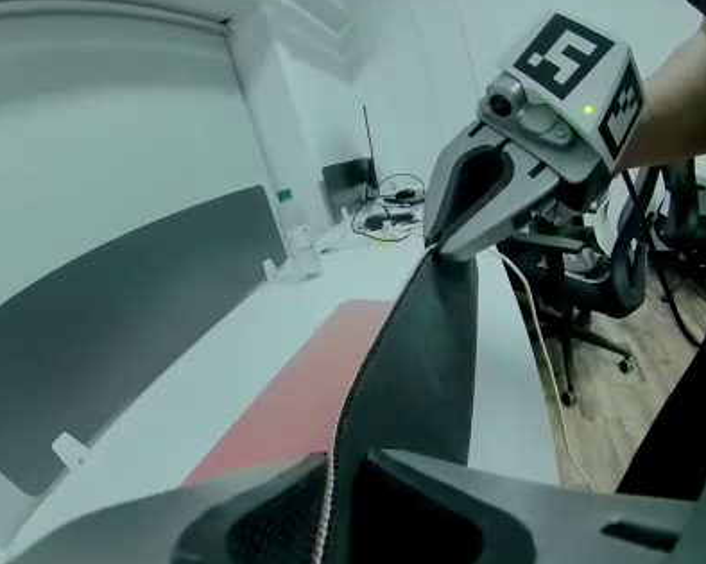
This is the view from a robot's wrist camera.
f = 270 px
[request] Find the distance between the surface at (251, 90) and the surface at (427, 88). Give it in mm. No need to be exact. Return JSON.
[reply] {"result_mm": 1267}
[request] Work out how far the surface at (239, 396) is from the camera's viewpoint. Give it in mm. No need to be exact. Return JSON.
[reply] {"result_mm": 337}
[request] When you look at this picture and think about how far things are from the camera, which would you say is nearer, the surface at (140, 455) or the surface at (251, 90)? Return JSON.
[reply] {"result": "surface at (140, 455)"}
